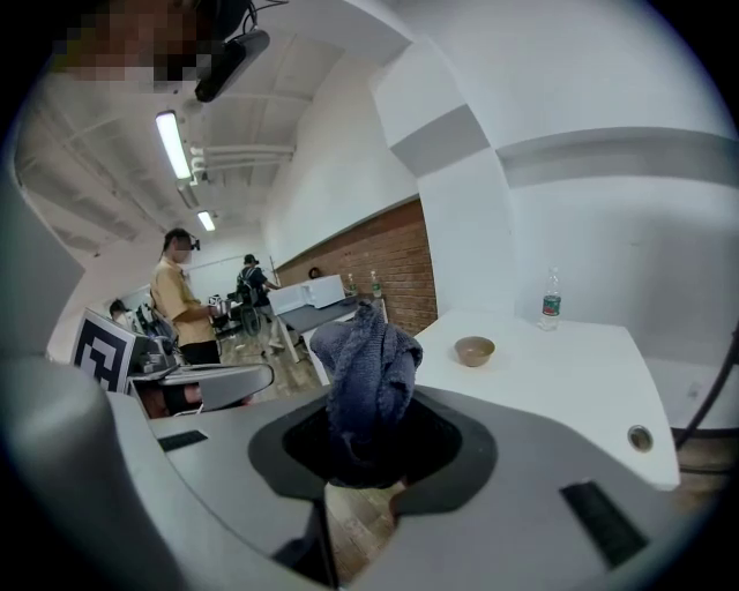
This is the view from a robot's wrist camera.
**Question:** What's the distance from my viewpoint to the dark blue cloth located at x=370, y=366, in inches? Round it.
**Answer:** Somewhere near 3 inches.

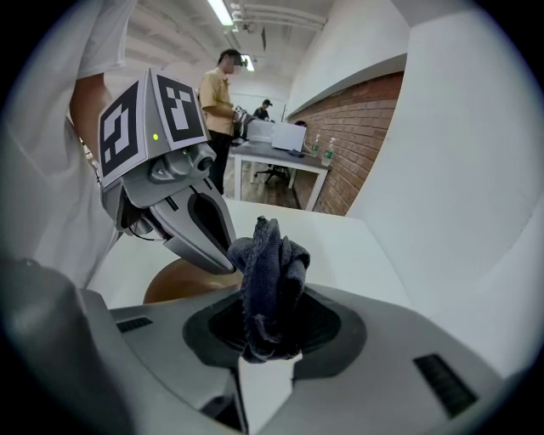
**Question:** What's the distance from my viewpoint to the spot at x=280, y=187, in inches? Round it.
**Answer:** Somewhere near 90 inches.

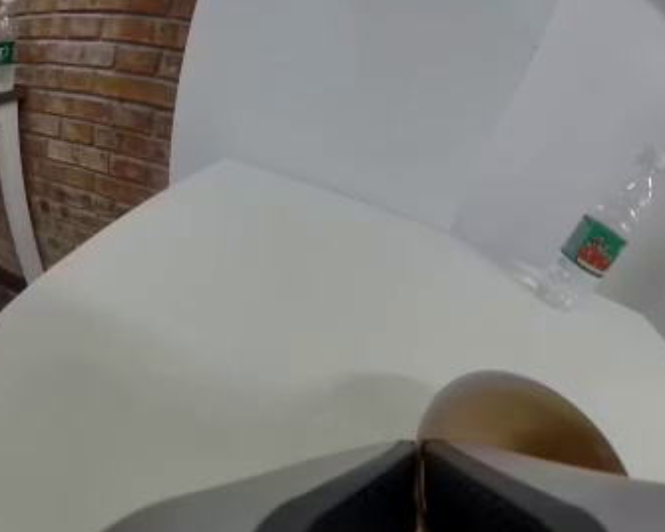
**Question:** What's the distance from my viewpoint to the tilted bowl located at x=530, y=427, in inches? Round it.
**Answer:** Somewhere near 5 inches.

